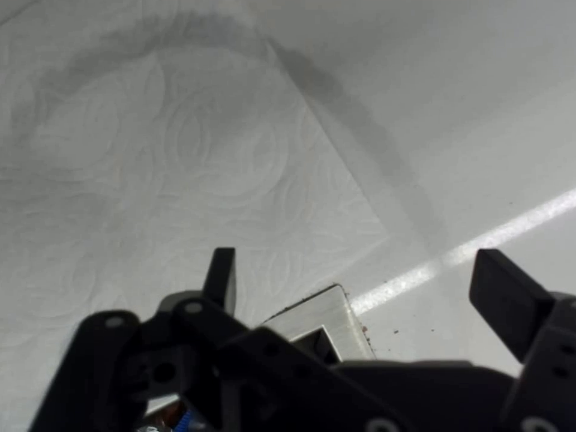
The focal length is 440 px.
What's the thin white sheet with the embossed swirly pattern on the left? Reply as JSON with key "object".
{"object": "paper towel or tissue"}
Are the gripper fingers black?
Yes, the gripper fingers are black.
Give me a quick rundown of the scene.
The wrist cam looks down at a pale, glossy surface with an embossed white paper sheet covering the left side. A black gripper fills the bottom edge, with a silvery, square-edged object partly hidden behind it. There's a bright streak of light on the right and a faint grey arc across the top.
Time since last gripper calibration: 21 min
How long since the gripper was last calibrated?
21 minutes
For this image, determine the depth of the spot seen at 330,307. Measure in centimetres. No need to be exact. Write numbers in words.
twenty-three centimetres
